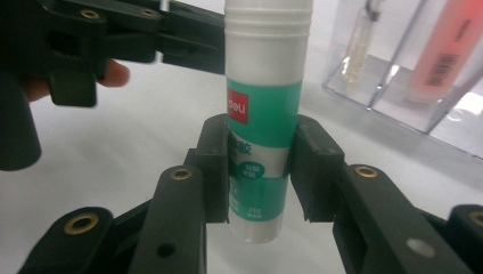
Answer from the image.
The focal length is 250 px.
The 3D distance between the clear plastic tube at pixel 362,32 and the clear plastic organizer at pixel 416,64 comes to 4.6 centimetres.
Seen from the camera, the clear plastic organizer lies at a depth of 16.8 centimetres.
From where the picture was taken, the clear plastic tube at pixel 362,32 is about 15.8 centimetres away.
